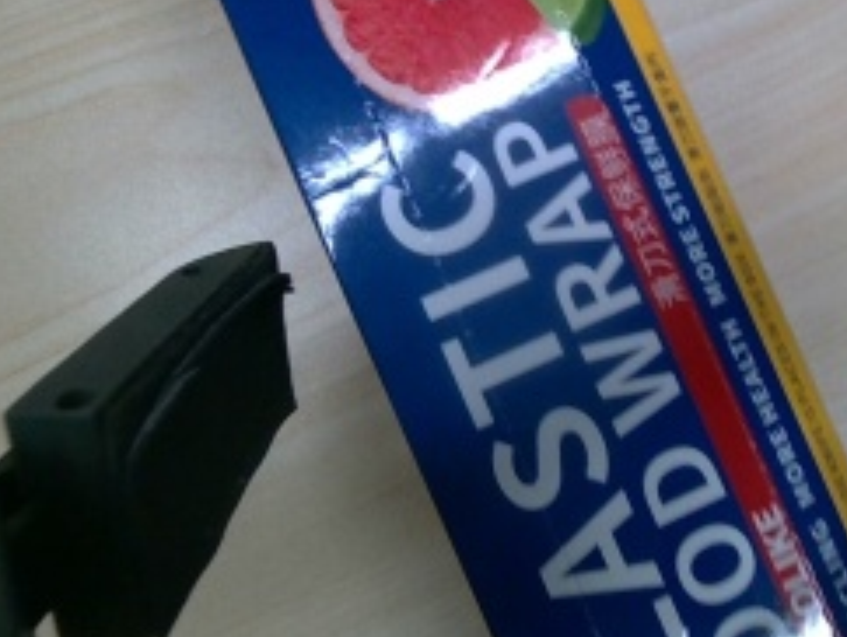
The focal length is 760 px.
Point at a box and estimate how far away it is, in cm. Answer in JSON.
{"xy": [579, 341], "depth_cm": 9.6}
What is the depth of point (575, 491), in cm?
9.4
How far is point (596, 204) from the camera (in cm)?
9.7
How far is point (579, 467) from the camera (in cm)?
9.5
